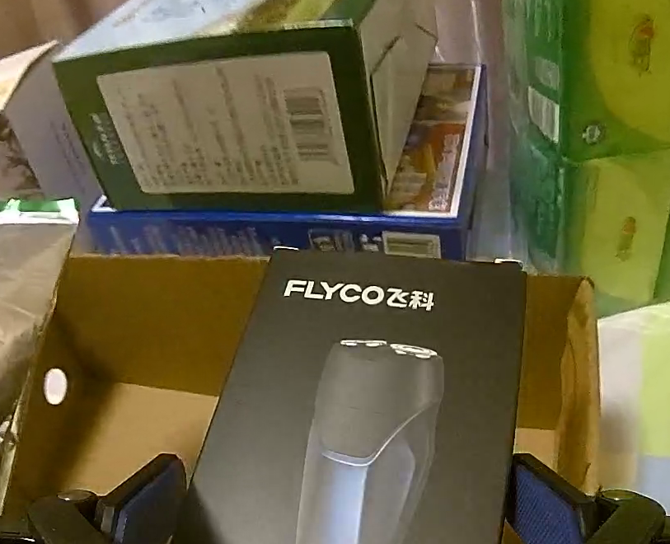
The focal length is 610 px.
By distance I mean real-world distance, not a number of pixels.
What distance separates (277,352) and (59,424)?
30.7 cm

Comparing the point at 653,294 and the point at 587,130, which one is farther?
the point at 653,294

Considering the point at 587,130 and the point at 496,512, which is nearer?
the point at 496,512

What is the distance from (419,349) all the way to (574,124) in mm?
220

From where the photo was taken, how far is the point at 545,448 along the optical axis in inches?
13.17

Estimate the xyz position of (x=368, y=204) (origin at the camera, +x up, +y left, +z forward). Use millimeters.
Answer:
(41, -20, 368)

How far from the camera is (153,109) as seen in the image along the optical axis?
13.92 inches

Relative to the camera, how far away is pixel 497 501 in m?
0.117

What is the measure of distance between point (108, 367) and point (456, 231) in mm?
248

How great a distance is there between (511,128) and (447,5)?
0.980 meters

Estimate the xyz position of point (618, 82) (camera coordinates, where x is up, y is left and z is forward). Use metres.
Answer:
(0.101, -0.147, 0.288)

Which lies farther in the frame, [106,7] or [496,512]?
[106,7]

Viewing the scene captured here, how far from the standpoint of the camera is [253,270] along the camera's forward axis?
303 mm

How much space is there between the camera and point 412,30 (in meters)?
0.423

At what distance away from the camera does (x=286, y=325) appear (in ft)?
0.495

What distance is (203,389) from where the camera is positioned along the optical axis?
39.2cm

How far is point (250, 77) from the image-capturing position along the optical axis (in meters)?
0.324

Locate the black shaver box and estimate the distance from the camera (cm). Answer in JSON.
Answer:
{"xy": [363, 431], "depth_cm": 12.8}
